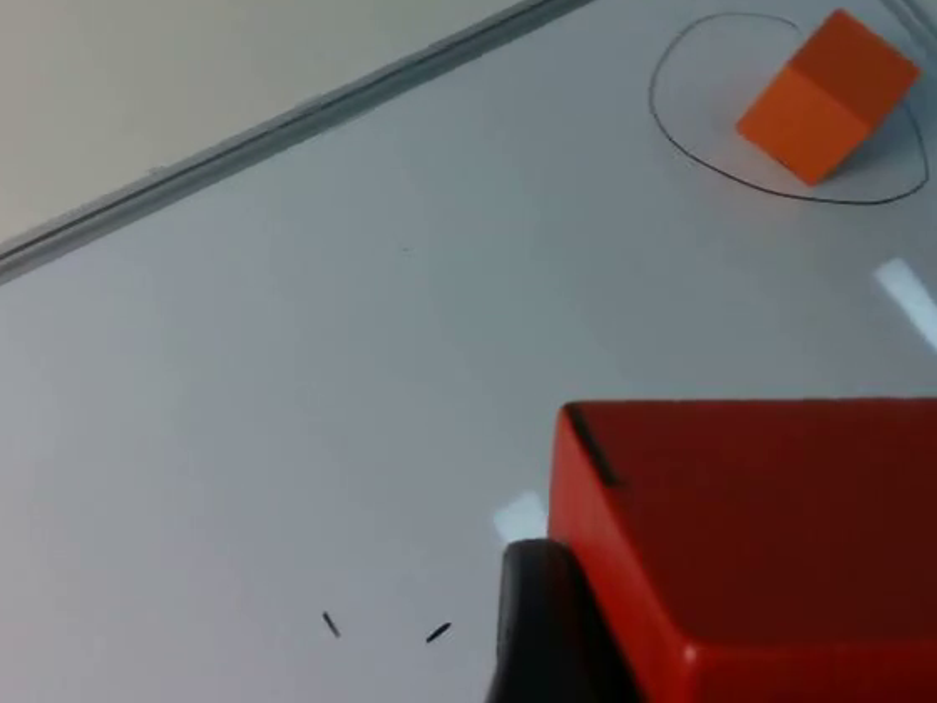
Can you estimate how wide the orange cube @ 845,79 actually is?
4.8 cm
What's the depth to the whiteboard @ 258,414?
41.9 cm
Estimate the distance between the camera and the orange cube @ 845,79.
46.4 cm
